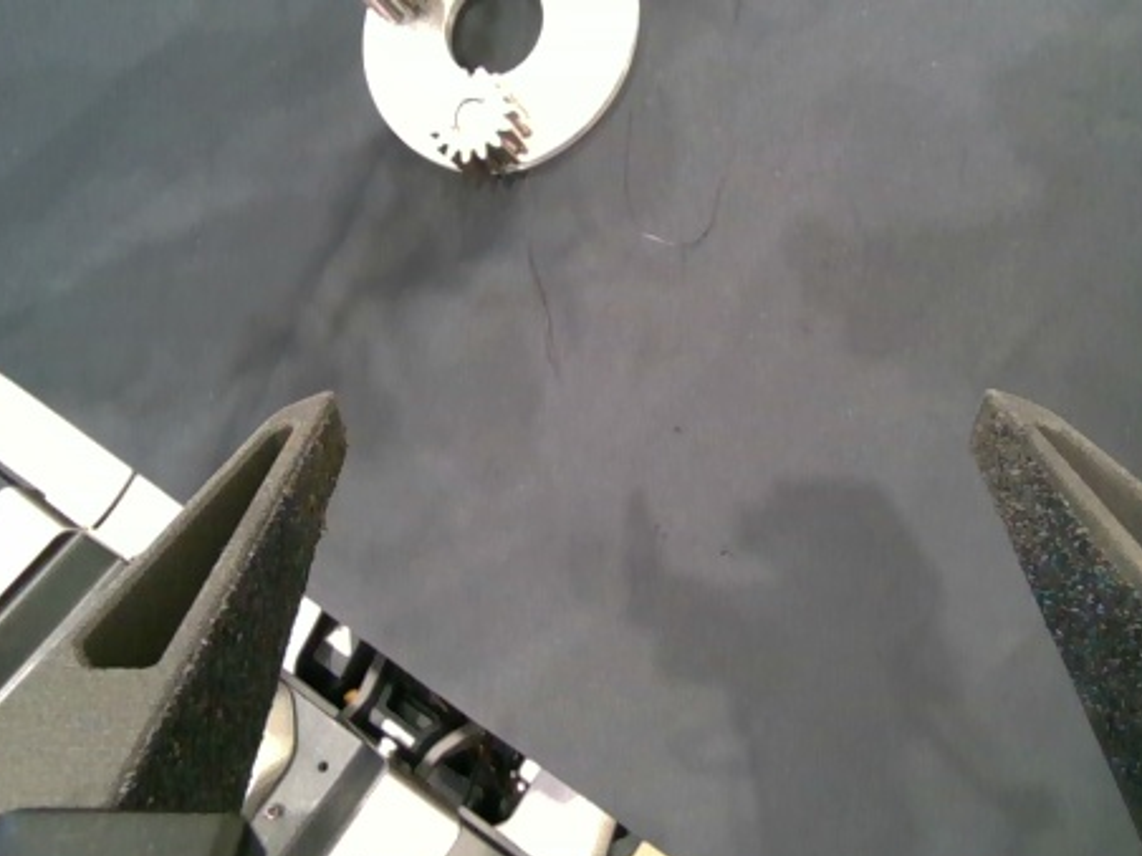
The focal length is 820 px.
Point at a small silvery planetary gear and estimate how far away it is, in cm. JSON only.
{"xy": [483, 135], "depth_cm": 37.3}
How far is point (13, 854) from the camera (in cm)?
6.0
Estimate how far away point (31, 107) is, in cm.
47.1
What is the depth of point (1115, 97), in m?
0.322
